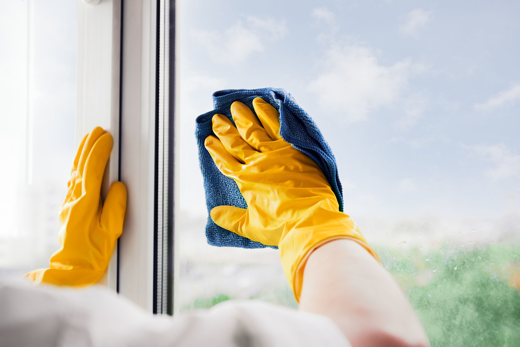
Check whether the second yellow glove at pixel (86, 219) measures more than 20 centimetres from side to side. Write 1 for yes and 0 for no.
0

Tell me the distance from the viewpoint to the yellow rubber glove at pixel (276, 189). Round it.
about 46 centimetres

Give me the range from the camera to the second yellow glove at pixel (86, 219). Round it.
about 55 centimetres

